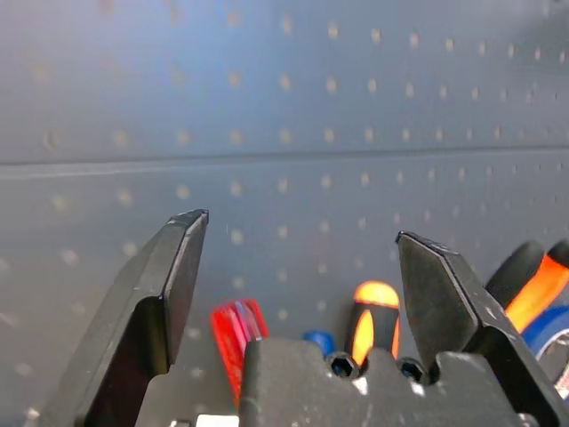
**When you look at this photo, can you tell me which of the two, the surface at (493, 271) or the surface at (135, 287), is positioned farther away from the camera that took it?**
It's the surface at (493, 271).

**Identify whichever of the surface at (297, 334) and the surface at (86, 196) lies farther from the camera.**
That's the surface at (297, 334).

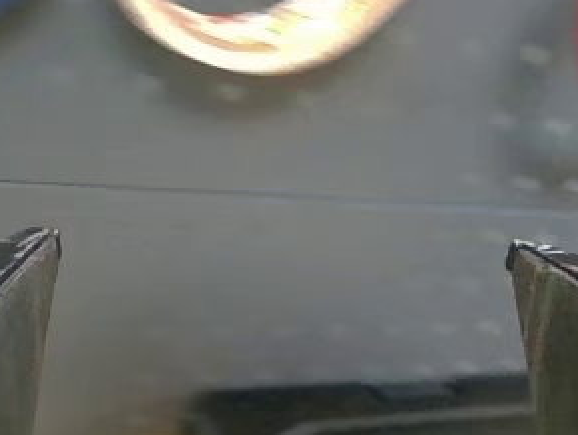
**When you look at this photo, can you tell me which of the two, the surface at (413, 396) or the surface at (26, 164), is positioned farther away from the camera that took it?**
It's the surface at (413, 396).

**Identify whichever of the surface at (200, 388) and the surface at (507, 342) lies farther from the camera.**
That's the surface at (507, 342).

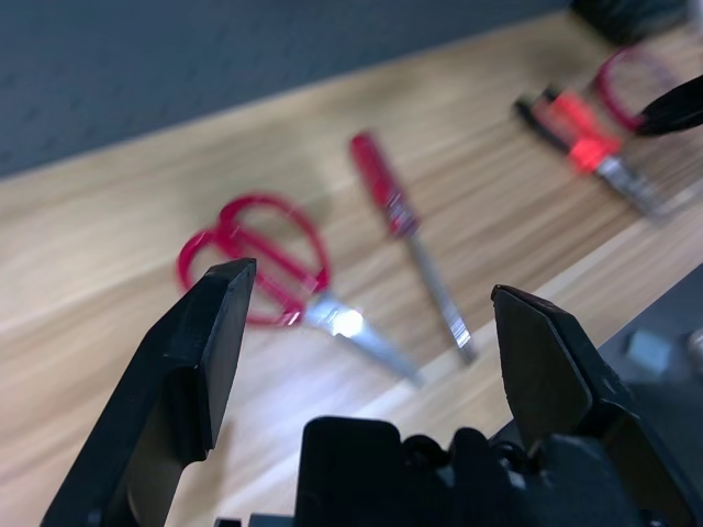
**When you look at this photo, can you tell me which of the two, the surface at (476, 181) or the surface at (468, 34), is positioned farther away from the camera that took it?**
It's the surface at (468, 34).

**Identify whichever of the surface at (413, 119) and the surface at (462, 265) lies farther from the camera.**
That's the surface at (413, 119).

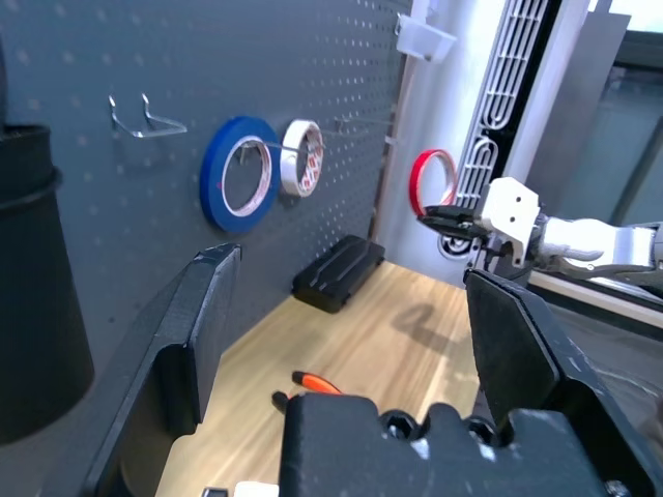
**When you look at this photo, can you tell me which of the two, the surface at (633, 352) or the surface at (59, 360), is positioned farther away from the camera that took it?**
It's the surface at (633, 352).

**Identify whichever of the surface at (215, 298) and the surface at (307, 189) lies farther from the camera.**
That's the surface at (307, 189).

